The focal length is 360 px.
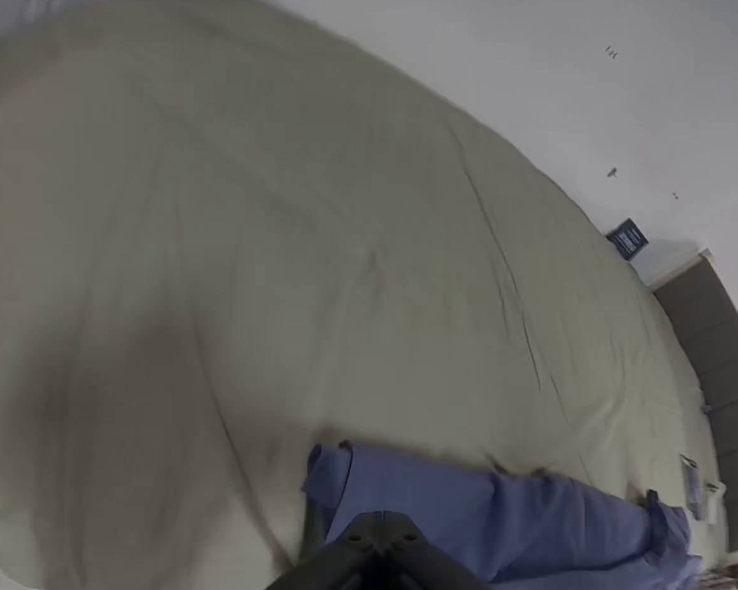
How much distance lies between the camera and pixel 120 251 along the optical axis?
18.2 cm

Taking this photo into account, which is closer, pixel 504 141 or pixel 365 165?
pixel 365 165

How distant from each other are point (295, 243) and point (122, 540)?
20.9 centimetres

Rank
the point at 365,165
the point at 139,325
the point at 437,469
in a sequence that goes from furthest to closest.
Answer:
the point at 365,165 > the point at 437,469 > the point at 139,325

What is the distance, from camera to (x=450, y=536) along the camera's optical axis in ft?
0.58

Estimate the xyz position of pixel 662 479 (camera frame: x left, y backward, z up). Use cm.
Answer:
(-53.1, -43.3, -30.4)

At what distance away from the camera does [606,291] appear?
68.1 cm

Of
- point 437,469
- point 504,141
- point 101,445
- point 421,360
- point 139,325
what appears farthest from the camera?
point 504,141

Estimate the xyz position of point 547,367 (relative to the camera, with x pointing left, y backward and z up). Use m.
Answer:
(-0.193, -0.351, -0.073)

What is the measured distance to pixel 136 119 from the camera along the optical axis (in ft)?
0.80

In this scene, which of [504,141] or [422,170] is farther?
[504,141]

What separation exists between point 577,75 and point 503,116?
275 mm

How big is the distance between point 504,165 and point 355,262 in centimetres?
58.5

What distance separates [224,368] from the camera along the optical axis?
17.8 cm

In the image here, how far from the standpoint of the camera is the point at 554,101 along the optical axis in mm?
922

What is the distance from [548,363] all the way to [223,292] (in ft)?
1.09

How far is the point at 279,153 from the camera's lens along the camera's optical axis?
1.001 ft

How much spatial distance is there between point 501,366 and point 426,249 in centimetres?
13.0

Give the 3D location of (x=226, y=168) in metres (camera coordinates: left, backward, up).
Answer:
(0.111, -0.261, 0.102)

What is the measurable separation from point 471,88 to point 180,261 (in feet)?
3.44

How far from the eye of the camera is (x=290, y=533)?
14.5 centimetres

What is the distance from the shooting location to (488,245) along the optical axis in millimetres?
420

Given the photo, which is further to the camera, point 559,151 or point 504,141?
point 559,151
